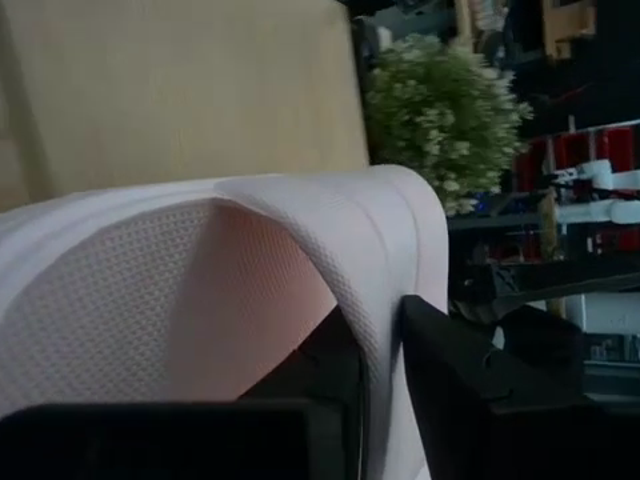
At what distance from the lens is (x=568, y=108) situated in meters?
3.44

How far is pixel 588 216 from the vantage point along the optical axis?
197.8 centimetres

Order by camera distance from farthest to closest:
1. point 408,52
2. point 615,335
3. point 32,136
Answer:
1. point 615,335
2. point 408,52
3. point 32,136

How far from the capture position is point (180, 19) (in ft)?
0.51

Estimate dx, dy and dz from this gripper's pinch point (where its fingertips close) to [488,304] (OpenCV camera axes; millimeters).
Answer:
(208, 66, 451)

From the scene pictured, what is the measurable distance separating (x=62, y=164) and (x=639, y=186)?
2.30 m

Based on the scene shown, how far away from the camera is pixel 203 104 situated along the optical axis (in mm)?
161

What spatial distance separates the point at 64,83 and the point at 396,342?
10.9 cm

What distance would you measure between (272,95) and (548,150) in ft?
12.80

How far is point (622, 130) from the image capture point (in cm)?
334.5

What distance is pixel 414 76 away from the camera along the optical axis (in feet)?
1.27

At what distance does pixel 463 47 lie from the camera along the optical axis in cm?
40.8

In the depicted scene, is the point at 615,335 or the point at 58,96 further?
the point at 615,335

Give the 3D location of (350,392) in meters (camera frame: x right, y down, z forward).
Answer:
(0.004, 0.022, 0.063)

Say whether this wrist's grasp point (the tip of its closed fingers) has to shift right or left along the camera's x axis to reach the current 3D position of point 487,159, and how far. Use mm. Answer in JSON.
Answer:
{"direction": "right", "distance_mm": 145}

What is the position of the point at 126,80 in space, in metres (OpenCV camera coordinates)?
(-0.059, -0.049, 0.135)

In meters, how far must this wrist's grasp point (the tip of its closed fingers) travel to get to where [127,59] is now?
0.11

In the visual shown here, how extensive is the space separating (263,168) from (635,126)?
13.567 feet

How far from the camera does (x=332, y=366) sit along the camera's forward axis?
0.07 meters

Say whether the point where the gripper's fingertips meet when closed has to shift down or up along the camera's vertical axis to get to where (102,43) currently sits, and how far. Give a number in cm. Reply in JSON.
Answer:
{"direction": "up", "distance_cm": 7.7}

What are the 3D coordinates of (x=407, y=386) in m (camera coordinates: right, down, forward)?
(0.020, 0.033, 0.096)

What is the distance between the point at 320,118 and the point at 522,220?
219.8 cm

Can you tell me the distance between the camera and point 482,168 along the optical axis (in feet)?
1.35

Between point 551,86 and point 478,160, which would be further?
point 551,86

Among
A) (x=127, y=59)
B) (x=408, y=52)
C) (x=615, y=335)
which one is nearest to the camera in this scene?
(x=127, y=59)

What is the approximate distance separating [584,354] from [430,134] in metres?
2.05

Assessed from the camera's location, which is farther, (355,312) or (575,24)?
(575,24)
